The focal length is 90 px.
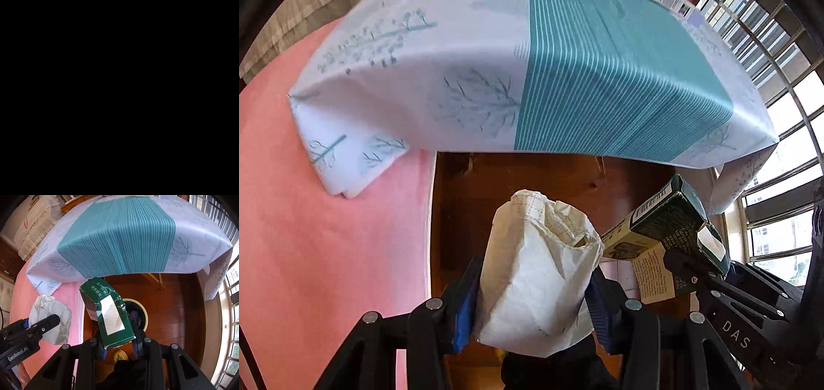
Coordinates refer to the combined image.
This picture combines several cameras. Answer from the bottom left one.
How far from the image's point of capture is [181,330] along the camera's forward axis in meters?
0.58

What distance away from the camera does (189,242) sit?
0.347ft

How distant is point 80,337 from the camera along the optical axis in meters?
0.44

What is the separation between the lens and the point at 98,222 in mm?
126

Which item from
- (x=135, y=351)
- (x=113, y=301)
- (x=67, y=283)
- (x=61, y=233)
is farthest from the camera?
(x=67, y=283)

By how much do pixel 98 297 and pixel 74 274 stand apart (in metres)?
0.19

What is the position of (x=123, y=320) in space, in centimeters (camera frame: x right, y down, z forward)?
(0.4, 2.1, 8.4)

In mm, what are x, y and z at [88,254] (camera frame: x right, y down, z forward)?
(-62, -88, 161)

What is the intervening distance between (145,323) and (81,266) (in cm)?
39.3

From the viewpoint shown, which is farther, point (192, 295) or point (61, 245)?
point (192, 295)

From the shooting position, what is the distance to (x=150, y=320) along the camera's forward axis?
662mm

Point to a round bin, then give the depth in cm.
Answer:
[145, 314], 45.1 cm

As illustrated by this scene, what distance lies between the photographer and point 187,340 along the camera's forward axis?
53.9cm

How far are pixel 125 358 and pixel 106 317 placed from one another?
26.10 inches

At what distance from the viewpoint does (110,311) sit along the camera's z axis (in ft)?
0.30

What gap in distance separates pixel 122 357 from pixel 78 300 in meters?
0.51

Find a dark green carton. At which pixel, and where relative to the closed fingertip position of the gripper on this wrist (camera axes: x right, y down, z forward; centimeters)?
[110, 313], offset (-1.0, -2.2, -4.0)

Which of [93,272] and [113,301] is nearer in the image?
[113,301]

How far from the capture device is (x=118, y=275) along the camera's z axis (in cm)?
83.2
